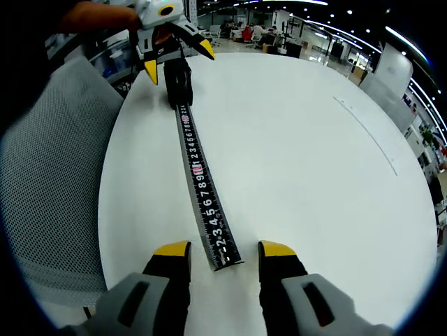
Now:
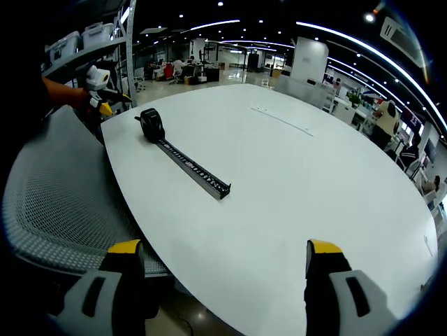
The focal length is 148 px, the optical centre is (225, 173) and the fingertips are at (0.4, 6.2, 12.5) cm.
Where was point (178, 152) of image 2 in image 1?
[192, 128]
